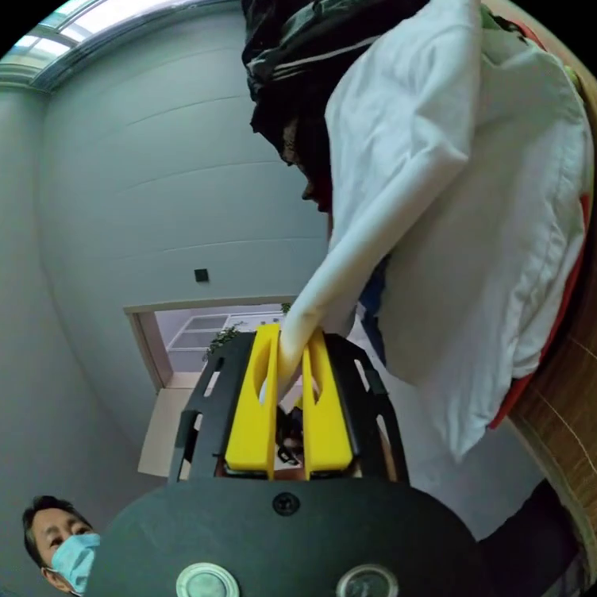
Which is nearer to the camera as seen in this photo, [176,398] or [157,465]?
[157,465]

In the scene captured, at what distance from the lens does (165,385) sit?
1.908m

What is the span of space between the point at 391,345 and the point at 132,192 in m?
2.056

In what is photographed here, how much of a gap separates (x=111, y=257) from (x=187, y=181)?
3.054ft

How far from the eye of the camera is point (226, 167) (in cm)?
144.3

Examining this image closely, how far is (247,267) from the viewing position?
5.575 ft

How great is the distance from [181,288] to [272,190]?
1.047m

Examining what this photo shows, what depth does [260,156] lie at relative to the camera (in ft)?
4.727

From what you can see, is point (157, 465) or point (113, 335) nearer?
point (157, 465)

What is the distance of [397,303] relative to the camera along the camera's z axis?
247 mm

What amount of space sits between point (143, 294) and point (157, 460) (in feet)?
4.637

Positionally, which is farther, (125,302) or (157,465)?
(125,302)

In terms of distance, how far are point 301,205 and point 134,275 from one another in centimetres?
147.8

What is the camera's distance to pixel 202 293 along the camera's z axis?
172.7 centimetres

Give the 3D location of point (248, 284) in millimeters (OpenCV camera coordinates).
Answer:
(-399, -117, 1742)

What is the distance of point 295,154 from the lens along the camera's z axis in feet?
2.278

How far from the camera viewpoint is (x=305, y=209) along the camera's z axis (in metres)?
1.596

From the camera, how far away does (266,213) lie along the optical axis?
1.584 metres

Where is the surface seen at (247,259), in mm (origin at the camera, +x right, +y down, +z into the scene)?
(-390, -303, 1681)

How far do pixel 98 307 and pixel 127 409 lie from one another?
134.2cm

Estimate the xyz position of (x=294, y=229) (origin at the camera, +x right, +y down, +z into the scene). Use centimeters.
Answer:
(-2.6, -51.7, 164.1)
